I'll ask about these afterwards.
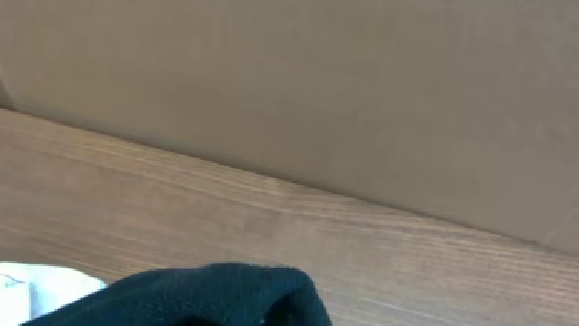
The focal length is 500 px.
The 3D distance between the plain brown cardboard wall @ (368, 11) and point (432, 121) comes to 131 mm.
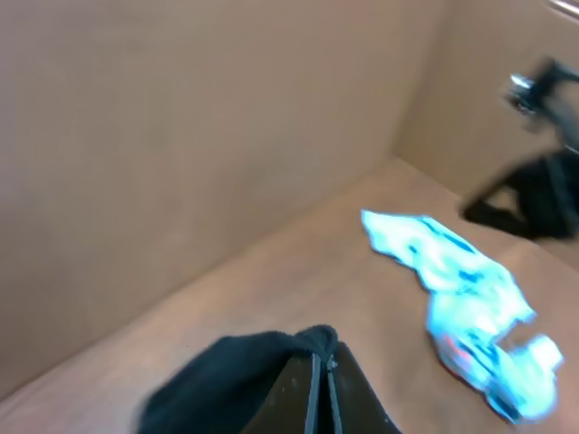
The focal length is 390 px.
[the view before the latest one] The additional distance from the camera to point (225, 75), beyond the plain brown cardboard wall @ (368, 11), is 97 mm.
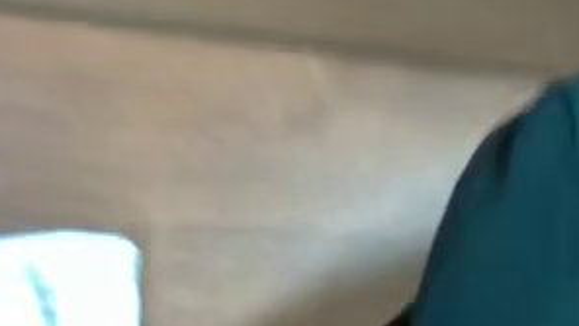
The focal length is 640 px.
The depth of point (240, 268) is 511 mm.
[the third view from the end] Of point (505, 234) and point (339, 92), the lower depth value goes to point (339, 92).
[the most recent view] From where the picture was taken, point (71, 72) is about 585 mm away.
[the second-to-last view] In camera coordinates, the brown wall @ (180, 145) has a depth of 475 mm.
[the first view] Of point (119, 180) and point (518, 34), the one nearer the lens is point (518, 34).
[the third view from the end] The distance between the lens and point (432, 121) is 477 mm.
